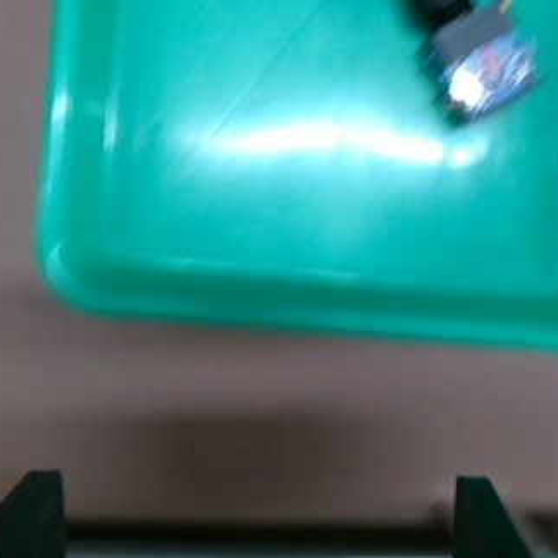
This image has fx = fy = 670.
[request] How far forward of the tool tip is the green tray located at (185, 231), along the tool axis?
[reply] roughly 142 mm
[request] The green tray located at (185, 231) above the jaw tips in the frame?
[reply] yes
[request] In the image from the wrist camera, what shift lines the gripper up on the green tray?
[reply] 43 mm to the left, then 52 mm up
